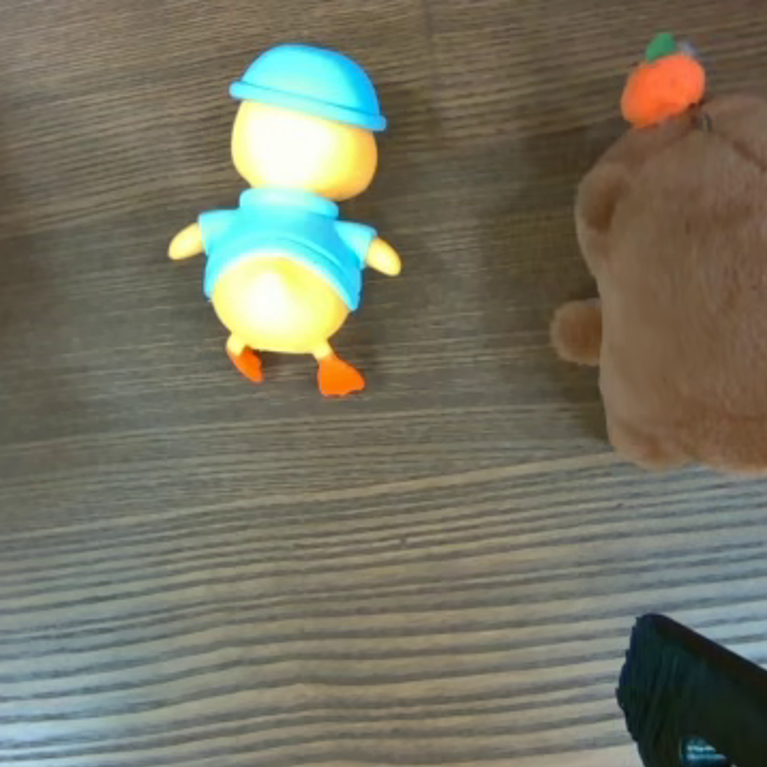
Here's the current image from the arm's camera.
If a list named the blue hat as the compact one and the brown plush toy as the bulky one, would the list contain an error?
no
If the image were displayed upside down on a monitor, which of the duck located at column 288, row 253 or the blue hat would a viewer see further down the screen?
the blue hat
Moving from the brown plush toy to the blue hat, does the horizontal pixel coordinate increase?
no
Would rotating the camera to the right push the brown plush toy further from the centre of view?
no
Would making a life-size cutout of the brown plush toy as large as the blue hat really is require scaling it up?
no
